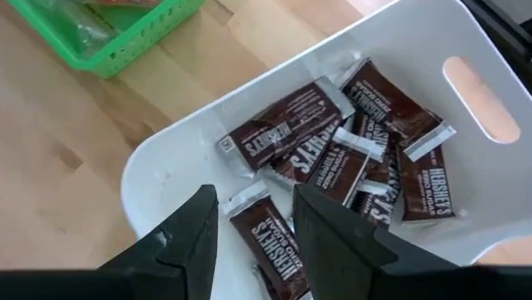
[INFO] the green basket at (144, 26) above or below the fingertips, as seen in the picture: above
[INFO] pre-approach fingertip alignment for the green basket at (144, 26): left 6 centimetres / up 5 centimetres
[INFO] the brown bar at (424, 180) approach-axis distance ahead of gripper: 10 centimetres
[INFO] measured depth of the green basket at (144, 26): 17 centimetres
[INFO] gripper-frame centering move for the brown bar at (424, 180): right 11 centimetres / down 4 centimetres
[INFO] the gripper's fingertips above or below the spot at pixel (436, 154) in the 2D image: below
